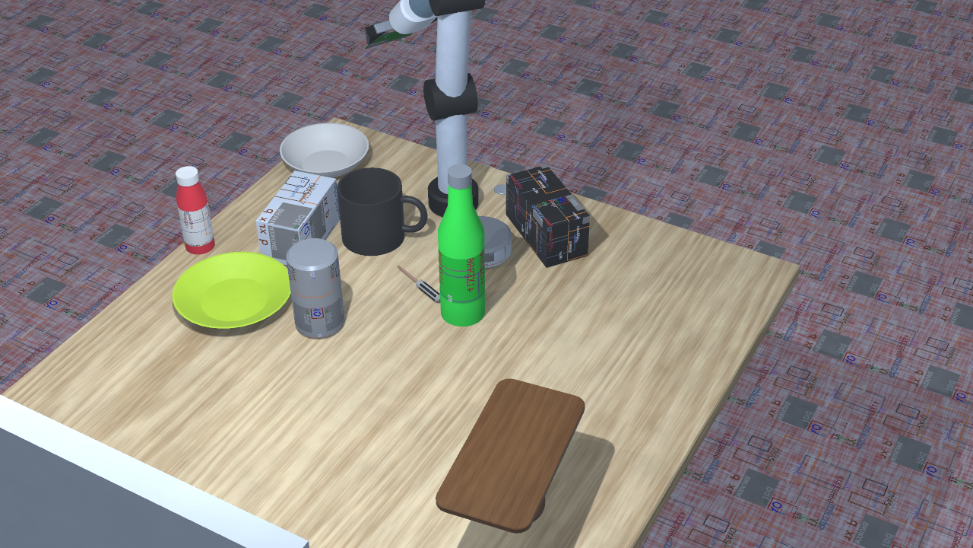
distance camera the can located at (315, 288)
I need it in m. 1.65
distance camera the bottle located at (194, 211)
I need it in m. 1.80
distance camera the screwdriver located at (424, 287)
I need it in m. 1.77
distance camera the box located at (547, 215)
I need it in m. 1.79
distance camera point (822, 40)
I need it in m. 3.62
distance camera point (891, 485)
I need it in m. 2.36
